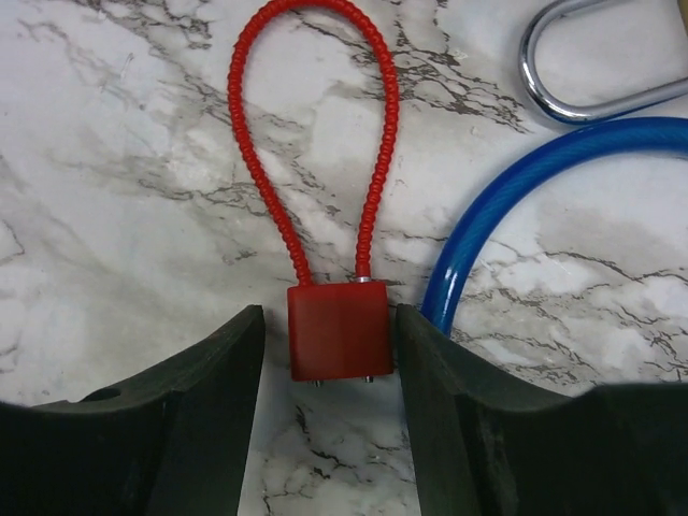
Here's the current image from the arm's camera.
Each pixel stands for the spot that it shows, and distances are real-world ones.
* **measured distance pixel <449, 41> to pixel <161, 347>:** 157 mm
* **measured distance pixel <454, 220> to pixel <581, 112>:** 59 mm
* **pixel <161, 347> range from camera:** 156 mm
